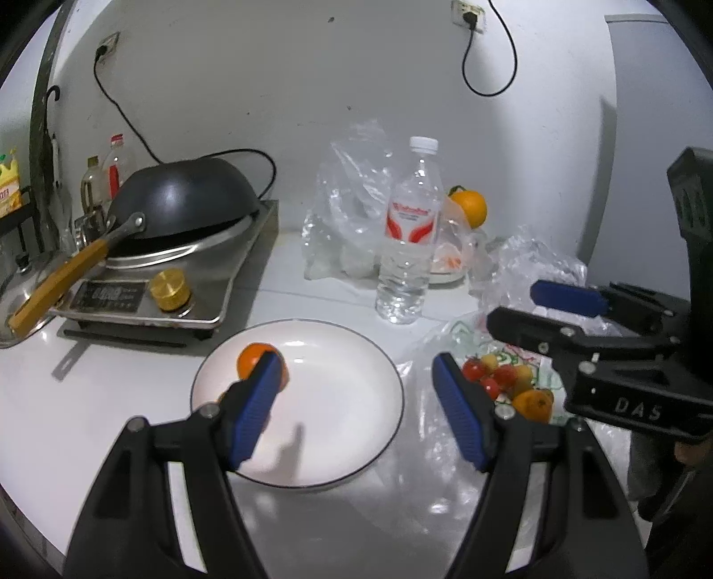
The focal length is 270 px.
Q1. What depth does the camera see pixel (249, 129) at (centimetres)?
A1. roughly 50.9 centimeters

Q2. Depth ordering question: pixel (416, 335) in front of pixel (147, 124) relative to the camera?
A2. yes

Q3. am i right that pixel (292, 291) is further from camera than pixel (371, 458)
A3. yes

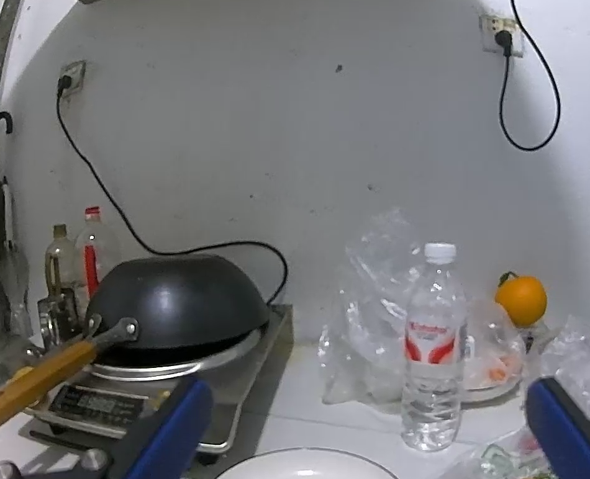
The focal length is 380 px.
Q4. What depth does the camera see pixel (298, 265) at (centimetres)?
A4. roughly 73.0 centimeters

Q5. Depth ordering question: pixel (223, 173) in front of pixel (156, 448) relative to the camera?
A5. no

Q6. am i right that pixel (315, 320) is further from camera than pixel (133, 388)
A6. yes

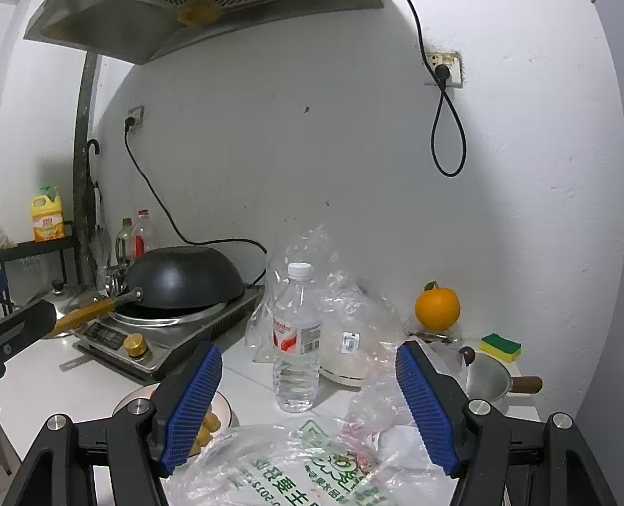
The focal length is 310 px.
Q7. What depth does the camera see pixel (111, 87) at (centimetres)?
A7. roughly 96.0 centimeters

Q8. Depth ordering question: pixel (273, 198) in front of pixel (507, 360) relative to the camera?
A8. no

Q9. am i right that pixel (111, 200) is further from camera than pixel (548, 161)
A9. yes

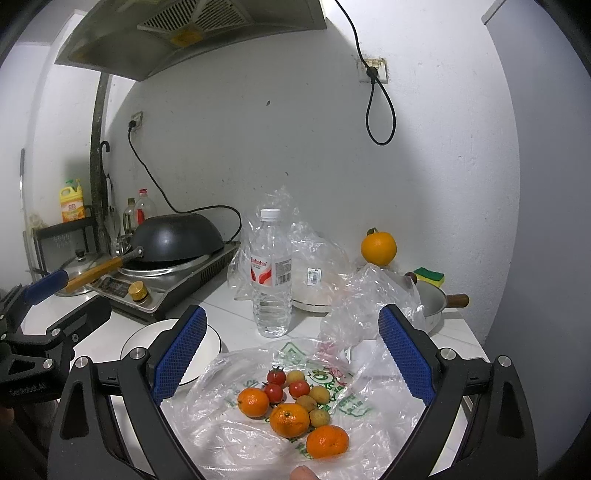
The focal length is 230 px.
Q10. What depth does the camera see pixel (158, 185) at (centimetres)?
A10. roughly 80.9 centimeters

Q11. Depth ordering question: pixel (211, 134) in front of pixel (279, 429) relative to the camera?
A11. no

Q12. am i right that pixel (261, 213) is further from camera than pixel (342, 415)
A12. yes

